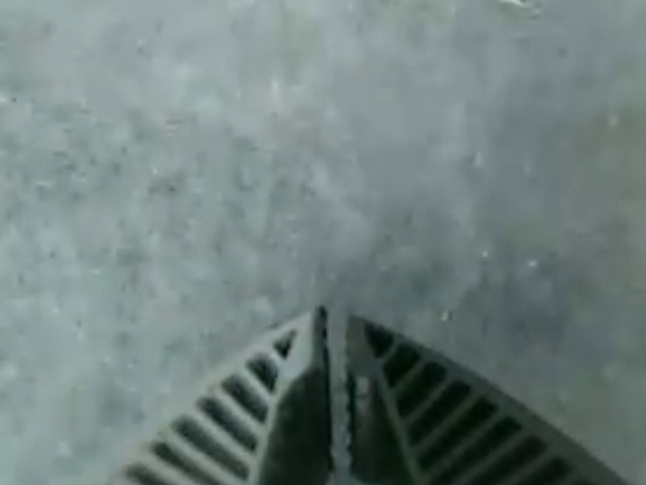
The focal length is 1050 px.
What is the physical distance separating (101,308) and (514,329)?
60 millimetres

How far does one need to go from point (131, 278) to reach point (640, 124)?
0.270 ft

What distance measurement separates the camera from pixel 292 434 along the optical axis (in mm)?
113

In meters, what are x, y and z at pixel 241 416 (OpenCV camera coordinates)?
(-0.008, 0.018, 0.111)

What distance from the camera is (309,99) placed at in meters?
0.160

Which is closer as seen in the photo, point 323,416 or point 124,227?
point 323,416

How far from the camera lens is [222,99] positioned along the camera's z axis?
15.9 cm

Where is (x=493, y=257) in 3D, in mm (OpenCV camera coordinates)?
(26, 2, 158)

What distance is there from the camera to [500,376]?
0.509 feet

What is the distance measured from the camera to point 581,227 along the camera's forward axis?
0.526ft

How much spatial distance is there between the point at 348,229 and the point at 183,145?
0.027m

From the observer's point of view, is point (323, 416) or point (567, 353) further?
point (567, 353)

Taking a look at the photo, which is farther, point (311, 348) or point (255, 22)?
point (255, 22)

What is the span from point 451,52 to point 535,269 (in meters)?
0.037

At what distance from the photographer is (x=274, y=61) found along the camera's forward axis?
161 millimetres

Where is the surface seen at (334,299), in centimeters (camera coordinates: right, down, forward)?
(0.2, 0.8, 15.5)

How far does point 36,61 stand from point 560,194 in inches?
3.20

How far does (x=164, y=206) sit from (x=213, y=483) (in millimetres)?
62

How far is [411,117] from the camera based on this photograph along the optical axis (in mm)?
161

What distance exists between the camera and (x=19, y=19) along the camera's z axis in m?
0.158

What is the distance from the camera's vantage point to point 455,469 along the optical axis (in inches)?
4.05
